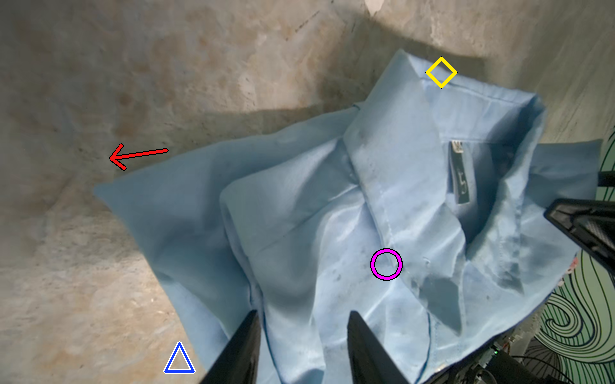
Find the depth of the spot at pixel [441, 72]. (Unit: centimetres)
around 11.4 cm

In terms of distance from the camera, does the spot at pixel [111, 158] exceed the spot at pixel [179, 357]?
no

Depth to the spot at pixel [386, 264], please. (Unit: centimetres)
around 12.5 cm

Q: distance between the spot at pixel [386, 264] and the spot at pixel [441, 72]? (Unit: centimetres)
around 10.2 cm

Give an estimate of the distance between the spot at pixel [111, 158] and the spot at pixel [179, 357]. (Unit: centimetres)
around 11.3 cm

